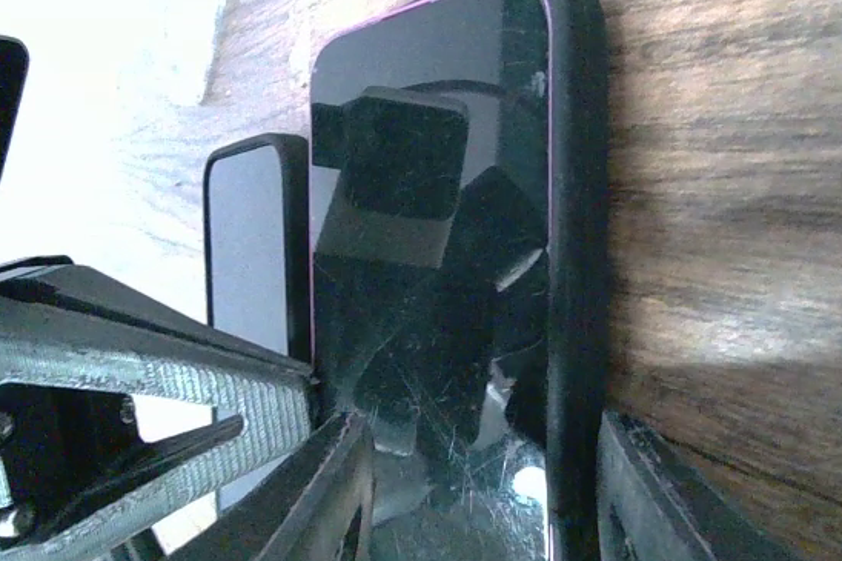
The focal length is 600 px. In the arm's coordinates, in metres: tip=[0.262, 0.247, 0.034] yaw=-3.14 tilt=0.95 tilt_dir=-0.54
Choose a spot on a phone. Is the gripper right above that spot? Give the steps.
Phone: pixel (434, 251)
Going straight down, the gripper lands at: (505, 444)
Offset right in the picture ≈ -0.019 m
Offset up in the picture ≈ 0.031 m
Picture right, in the arm's axes = (cos(yaw), sin(yaw)) = (cos(-3.14), sin(-3.14)) = (-1.000, -0.002)
Picture up, in the arm's axes = (-sin(yaw), cos(yaw)) = (0.002, -1.000)
Move = offset right × picture right + offset up × picture up = -0.019 × (-1.000, -0.002) + 0.031 × (0.002, -1.000) = (0.019, -0.031) m
Target = tip + move = (0.262, 0.247) + (0.019, -0.031) = (0.281, 0.216) m
Length of the move = √(0.019² + (-0.031)²) = 0.036 m
Lined up (within 0.02 m)? 0.036 ≥ 0.02, so no
